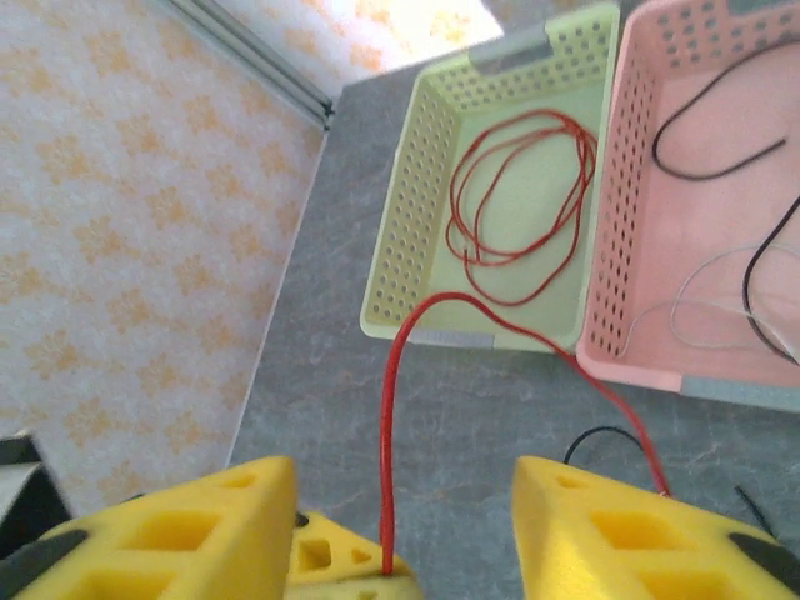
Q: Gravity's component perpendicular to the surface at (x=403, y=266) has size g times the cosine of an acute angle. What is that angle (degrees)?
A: 86
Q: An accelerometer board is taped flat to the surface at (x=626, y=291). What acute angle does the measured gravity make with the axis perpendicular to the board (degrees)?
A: 83
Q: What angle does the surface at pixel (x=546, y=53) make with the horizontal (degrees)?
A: 85
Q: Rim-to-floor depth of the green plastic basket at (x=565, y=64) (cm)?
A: 8
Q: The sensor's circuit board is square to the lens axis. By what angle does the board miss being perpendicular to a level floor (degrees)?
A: 47
